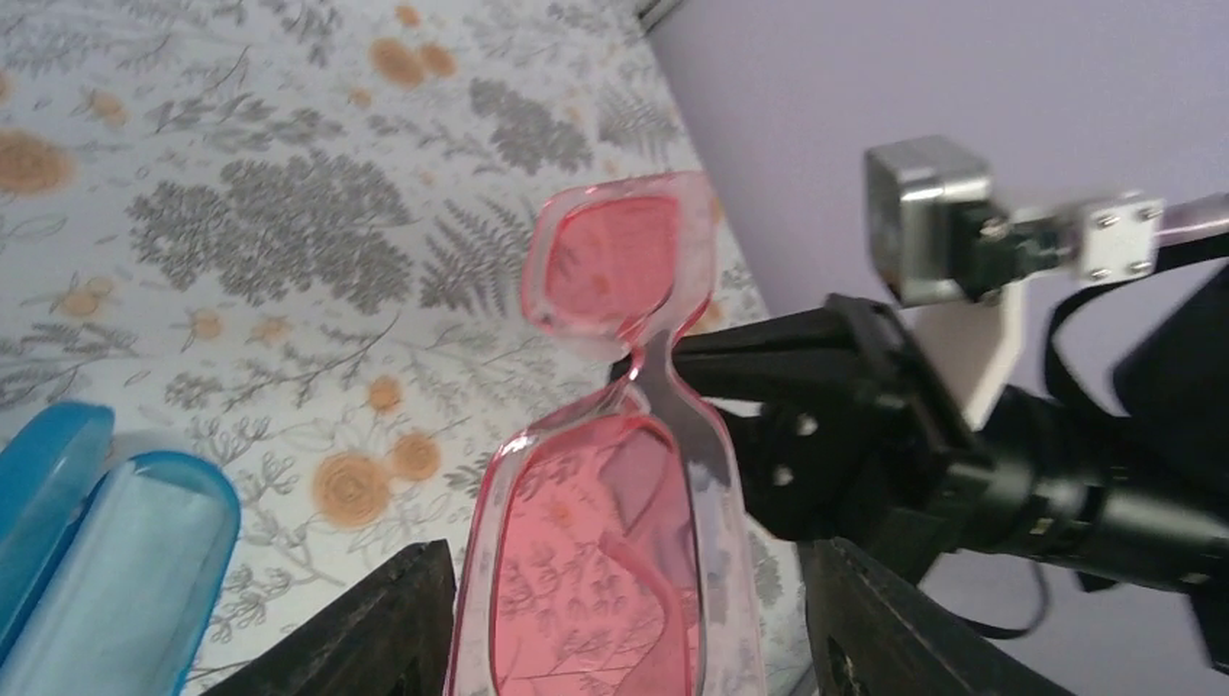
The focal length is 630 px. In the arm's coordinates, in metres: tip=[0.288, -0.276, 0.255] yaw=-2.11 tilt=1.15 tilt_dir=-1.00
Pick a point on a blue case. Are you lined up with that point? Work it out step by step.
Blue case: pixel (116, 547)
Spot straight below the gripper: (200, 654)
Error right in the image ≈ -0.041 m
Error up in the image ≈ 0.036 m
Image right, in the arm's axes = (cos(yaw), sin(yaw)) = (cos(-2.11), sin(-2.11)) = (-0.513, -0.858)
Image up, in the arm's axes = (-sin(yaw), cos(yaw)) = (0.858, -0.513)
Move = error right × image right + error up × image up = -0.041 × (-0.513, -0.858) + 0.036 × (0.858, -0.513) = (0.052, 0.017) m
Target = tip + move = (0.288, -0.276) + (0.052, 0.017) = (0.340, -0.259) m
Length of the move = √(0.052² + 0.017²) = 0.055 m
Lined up (within 0.02 m)? 0.055 ≥ 0.02, so no
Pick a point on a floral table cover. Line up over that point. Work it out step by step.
Floral table cover: pixel (283, 160)
Spot straight below the gripper: (200, 654)
Error right in the image ≈ -0.031 m, ignoring height (the point only appears right of the landing spot because of the viewpoint)
Error up in the image ≈ 0.255 m
Image right, in the arm's axes = (cos(yaw), sin(yaw)) = (cos(-2.11), sin(-2.11)) = (-0.513, -0.858)
Image up, in the arm's axes = (-sin(yaw), cos(yaw)) = (0.858, -0.513)
Move = error right × image right + error up × image up = -0.031 × (-0.513, -0.858) + 0.255 × (0.858, -0.513) = (0.235, -0.104) m
Target = tip + move = (0.288, -0.276) + (0.235, -0.104) = (0.523, -0.380) m
Length of the move = √(0.235² + (-0.104)²) = 0.257 m
Already lined up (within 0.02 m)? 0.257 ≥ 0.02, so no
